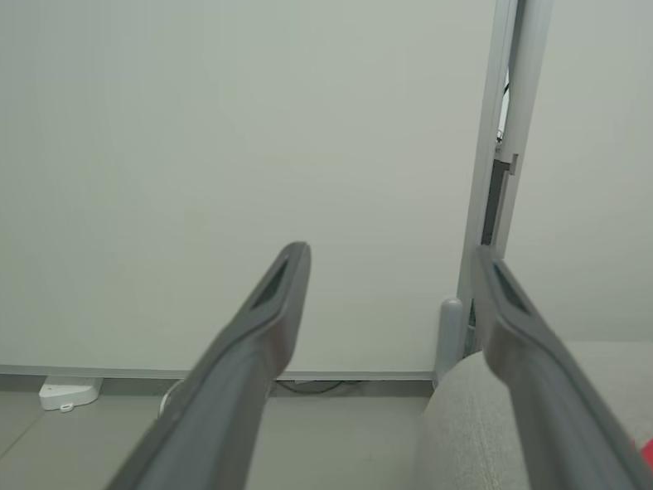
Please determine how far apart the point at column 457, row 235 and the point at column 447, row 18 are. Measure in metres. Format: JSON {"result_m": 0.322}
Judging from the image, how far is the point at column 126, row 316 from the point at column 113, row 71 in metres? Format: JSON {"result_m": 0.396}
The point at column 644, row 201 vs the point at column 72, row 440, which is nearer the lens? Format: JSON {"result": "point at column 644, row 201"}
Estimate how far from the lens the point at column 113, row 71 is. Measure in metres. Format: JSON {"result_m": 0.593}
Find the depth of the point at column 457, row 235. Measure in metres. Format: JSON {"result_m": 0.644}
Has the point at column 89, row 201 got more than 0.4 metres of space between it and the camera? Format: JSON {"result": true}
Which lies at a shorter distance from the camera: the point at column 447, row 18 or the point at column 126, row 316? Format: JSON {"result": "point at column 447, row 18"}
